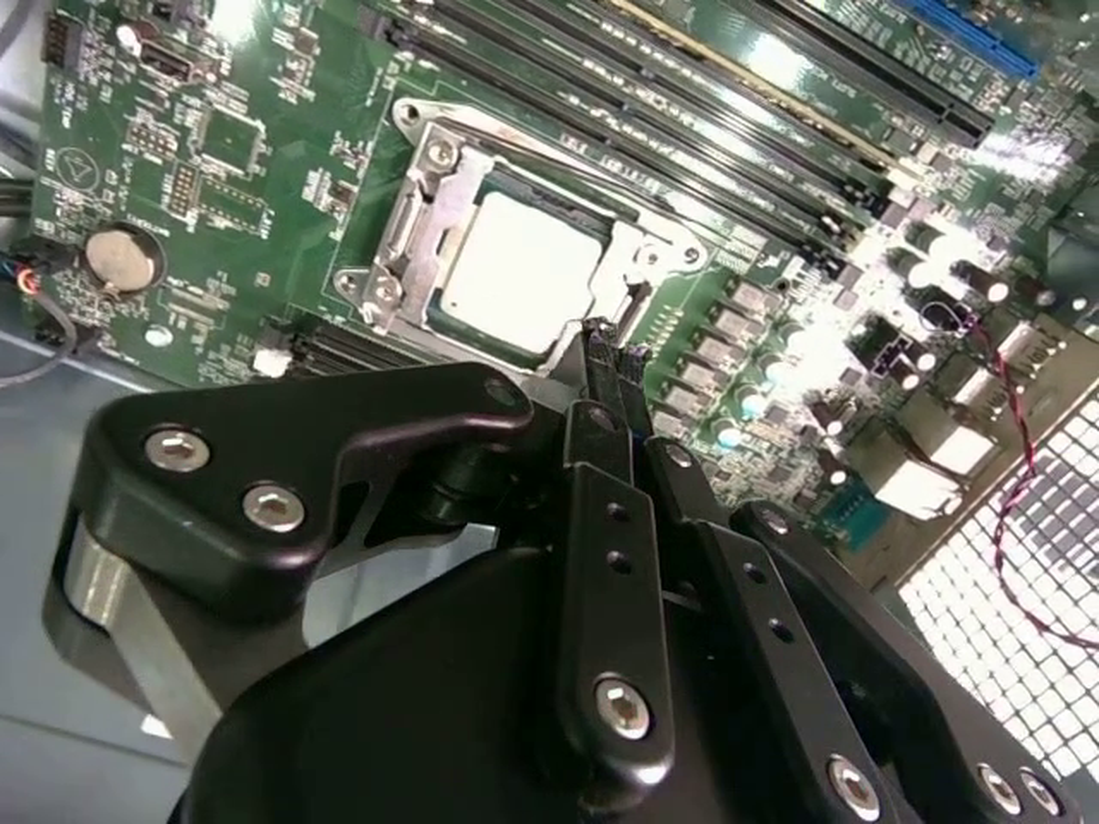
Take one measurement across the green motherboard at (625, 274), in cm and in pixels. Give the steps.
Physical size: about 31.8 cm
Endpoints: (57, 274), (1043, 274)
Size in pixels = 1043 - 57 = 986 px
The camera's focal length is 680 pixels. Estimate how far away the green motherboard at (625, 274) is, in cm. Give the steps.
Distance from the camera = focal length * physical size / size in pixels = 680 * 31.8 / 986 = 21.9 cm
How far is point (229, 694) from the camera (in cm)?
6.4
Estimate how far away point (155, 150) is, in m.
0.199
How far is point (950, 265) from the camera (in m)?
0.216
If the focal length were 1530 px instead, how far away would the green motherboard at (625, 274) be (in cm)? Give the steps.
Distance from the camera = focal length * physical size / size in pixels = 1530 * 31.8 / 986 = 49.3 cm
